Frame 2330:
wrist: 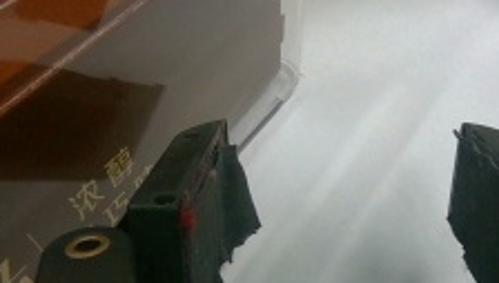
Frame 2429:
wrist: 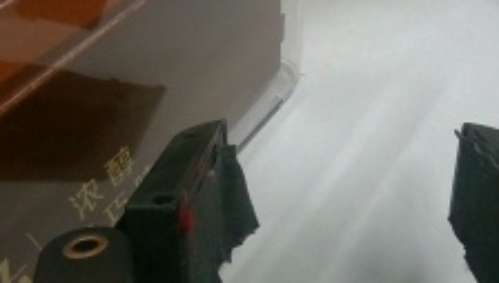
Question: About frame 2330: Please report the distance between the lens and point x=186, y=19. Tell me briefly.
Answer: The distance from the camera to point x=186, y=19 is 3.9 in.

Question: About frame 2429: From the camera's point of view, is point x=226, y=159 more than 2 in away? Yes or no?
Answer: yes

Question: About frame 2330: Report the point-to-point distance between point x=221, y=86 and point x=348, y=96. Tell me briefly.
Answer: Between point x=221, y=86 and point x=348, y=96, the distance is 2.0 in.

